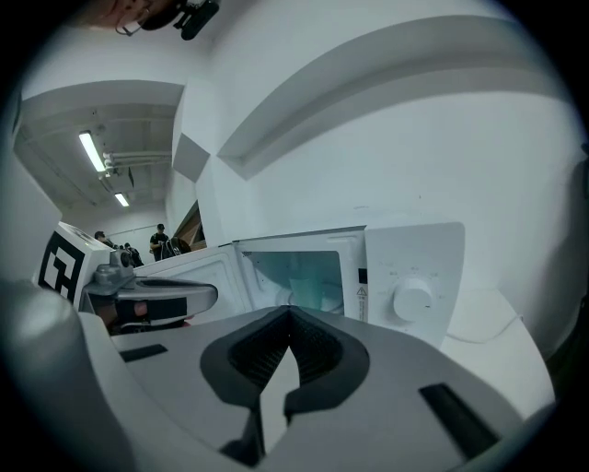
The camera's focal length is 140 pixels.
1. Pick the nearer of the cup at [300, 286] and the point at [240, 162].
The cup at [300, 286] is closest.
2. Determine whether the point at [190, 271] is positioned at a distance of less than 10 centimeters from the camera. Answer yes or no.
No
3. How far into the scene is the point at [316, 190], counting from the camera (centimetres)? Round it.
I'd say 48 centimeters.
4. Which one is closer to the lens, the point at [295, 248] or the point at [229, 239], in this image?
The point at [295, 248] is in front.
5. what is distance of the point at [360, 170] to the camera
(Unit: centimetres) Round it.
Maybe 37 centimeters.
